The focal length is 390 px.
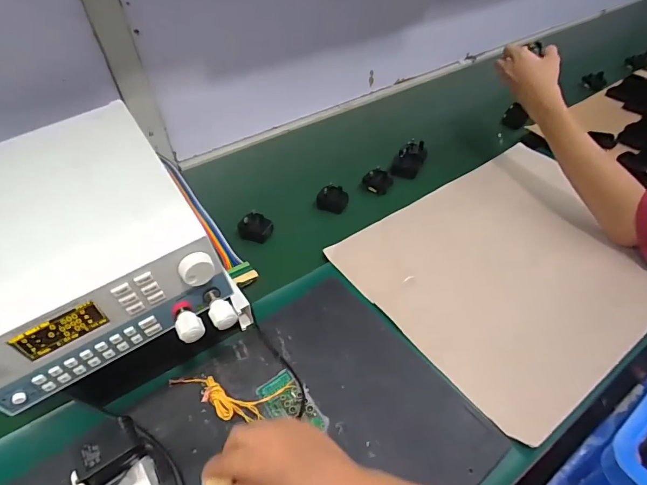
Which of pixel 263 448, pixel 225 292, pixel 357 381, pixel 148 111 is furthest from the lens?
pixel 148 111

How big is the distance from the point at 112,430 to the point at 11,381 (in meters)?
0.090

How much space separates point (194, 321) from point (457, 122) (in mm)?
802

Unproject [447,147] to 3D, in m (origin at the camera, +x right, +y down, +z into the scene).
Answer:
(0.261, -0.200, 0.826)

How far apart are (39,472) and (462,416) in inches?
17.37

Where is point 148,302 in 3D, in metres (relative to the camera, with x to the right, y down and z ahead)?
(-0.155, 0.053, 0.346)

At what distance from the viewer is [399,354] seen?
0.476 meters

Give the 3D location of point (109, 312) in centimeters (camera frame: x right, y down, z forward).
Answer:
(-18.2, 6.0, 33.3)

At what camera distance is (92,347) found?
1.121ft

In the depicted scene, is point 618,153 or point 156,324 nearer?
point 156,324

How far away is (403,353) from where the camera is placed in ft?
1.561

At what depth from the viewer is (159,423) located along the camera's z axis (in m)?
0.424

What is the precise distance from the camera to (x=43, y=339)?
0.315 m

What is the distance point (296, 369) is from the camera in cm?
46.8

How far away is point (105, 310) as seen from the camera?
12.98 inches

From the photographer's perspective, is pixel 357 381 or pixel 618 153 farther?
pixel 618 153

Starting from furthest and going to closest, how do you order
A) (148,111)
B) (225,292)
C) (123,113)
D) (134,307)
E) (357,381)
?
(148,111) → (123,113) → (357,381) → (225,292) → (134,307)

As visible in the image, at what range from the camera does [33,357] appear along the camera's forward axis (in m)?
0.318

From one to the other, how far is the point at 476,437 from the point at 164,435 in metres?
0.328

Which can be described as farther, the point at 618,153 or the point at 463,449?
the point at 618,153

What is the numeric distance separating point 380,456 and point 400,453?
23 mm

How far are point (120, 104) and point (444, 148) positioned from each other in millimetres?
611

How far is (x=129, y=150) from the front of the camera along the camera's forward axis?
48.5 cm
